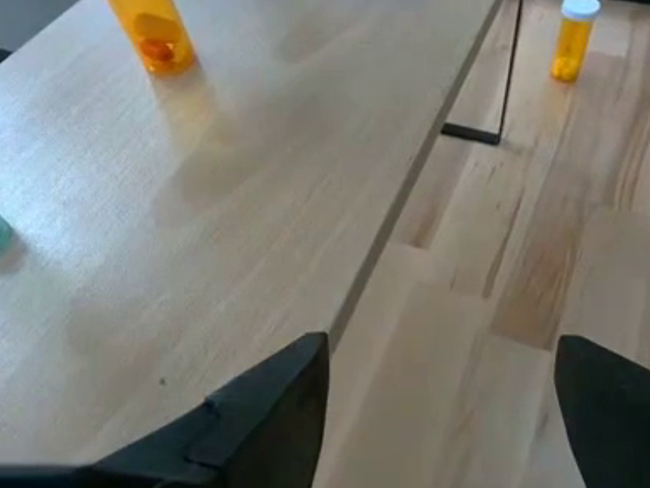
Identify whichever of the spot at pixel <544, 299> and the orange bottle at <144, 12> lies farther from the camera. -> the spot at pixel <544, 299>
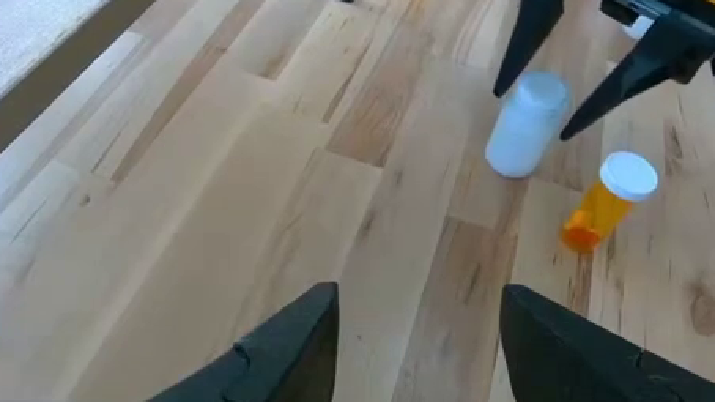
Identify whichever of the spot at pixel <320, 29> and the spot at pixel <644, 287> lies farther from the camera. -> the spot at pixel <320, 29>
